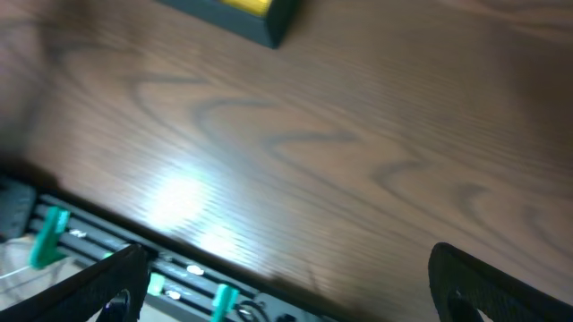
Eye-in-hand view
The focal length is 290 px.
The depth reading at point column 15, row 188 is 35.9 cm.
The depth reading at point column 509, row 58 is 32.7 cm.
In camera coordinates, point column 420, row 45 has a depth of 33.6 cm.
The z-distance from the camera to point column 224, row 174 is 36.1 cm.
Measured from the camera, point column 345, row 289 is 34.9 cm away.
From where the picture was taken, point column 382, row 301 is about 34.5 cm away.
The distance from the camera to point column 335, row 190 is 34.8 cm.
